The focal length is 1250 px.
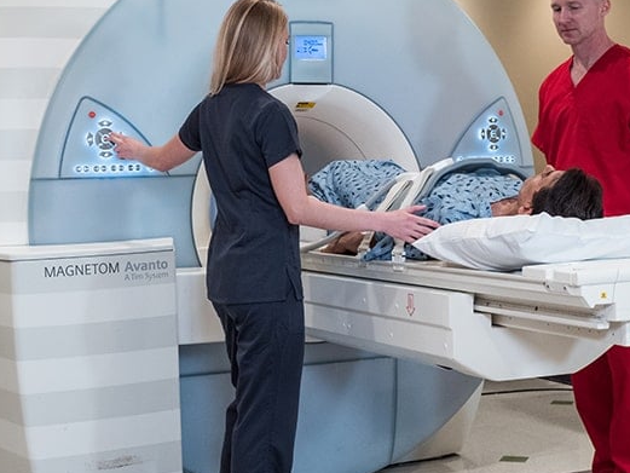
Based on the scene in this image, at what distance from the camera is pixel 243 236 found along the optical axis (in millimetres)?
2732

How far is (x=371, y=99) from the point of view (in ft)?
12.1

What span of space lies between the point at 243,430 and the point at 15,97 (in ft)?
3.95

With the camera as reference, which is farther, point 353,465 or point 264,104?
point 353,465

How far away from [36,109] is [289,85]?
0.70m

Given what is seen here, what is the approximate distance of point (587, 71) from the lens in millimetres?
3323

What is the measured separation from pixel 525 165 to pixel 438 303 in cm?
154

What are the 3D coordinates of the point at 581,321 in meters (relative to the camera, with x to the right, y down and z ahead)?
(0.50, 0.16, 2.36)

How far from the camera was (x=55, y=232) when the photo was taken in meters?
3.33

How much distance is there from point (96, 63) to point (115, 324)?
2.34 feet

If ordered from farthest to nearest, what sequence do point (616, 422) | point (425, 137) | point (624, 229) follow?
1. point (425, 137)
2. point (616, 422)
3. point (624, 229)

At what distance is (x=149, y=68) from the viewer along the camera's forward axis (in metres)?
3.40

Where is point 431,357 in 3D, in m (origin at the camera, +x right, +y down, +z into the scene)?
(0.25, 0.26, 2.64)

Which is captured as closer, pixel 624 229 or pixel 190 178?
pixel 624 229

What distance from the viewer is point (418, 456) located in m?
3.96

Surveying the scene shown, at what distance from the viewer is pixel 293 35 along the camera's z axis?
3.54 metres

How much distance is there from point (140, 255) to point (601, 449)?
1.30 m

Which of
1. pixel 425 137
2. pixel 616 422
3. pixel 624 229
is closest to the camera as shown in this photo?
pixel 624 229

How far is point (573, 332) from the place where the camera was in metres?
2.46

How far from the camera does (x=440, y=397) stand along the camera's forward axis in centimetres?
382

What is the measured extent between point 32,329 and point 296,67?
1.06m

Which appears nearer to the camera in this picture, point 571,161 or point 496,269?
point 496,269

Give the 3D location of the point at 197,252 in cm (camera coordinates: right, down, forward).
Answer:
(-32, 4, 347)
